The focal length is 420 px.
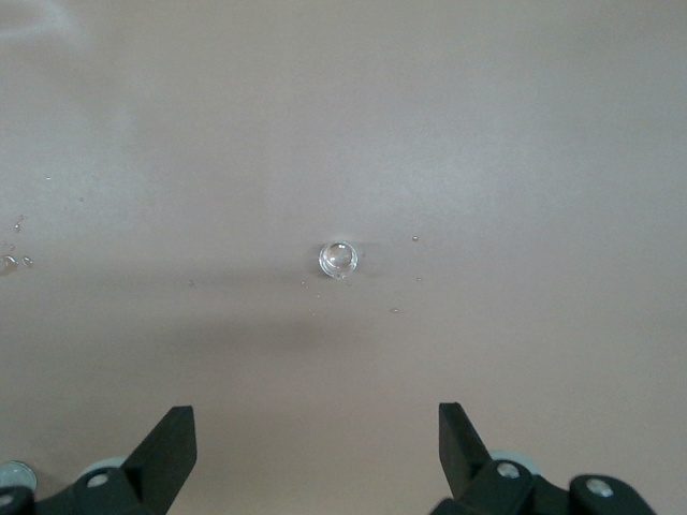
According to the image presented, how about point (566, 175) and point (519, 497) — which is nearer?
point (519, 497)

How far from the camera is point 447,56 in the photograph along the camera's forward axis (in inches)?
23.15

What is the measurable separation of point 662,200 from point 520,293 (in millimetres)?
246

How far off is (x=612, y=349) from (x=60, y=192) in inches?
34.23

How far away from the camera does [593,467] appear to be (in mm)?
647

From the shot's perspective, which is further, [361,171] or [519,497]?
[361,171]

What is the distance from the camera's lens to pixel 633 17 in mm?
577

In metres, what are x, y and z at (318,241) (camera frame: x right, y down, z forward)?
(-0.041, -0.026, 0.619)

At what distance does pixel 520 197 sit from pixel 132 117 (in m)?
0.581

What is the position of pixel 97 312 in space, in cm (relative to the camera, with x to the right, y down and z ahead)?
(-38.6, 8.3, 63.9)

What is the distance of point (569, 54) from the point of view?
0.584 meters

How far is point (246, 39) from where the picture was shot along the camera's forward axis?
592 mm

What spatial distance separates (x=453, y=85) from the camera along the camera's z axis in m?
0.592

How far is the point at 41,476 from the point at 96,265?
364 mm

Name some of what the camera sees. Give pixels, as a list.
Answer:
- glass (338,259)

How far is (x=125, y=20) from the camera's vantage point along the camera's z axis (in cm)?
59.2

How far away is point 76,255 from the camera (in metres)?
0.631

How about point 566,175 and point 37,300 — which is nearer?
point 566,175
